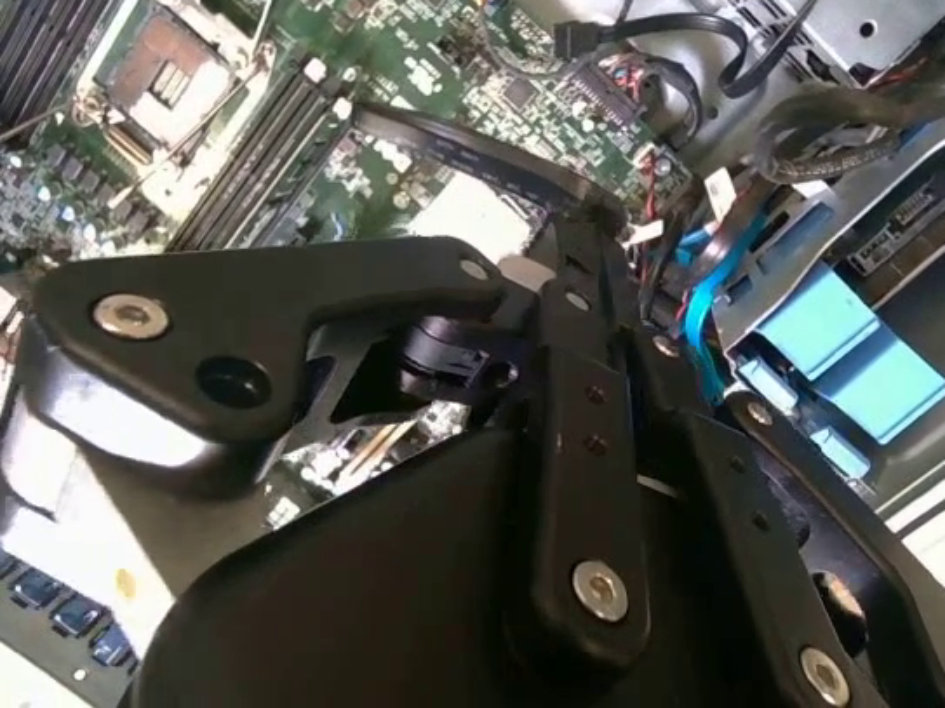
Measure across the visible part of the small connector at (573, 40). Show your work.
Real size ≈ 2.0 cm
Edges: (554, 40), (601, 40)
Size in pixels = 601 - 554 = 47 px
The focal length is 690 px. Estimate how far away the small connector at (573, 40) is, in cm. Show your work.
Distance = focal length · real size / size in pixels = 690 · 2.0 / 47 = 29.4 cm
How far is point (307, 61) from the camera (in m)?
0.308
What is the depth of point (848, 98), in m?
0.141
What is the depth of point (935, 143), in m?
0.187
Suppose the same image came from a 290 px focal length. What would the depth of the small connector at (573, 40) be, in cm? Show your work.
Distance = focal length · real size / size in pixels = 290 · 2.0 / 47 = 12.3 cm
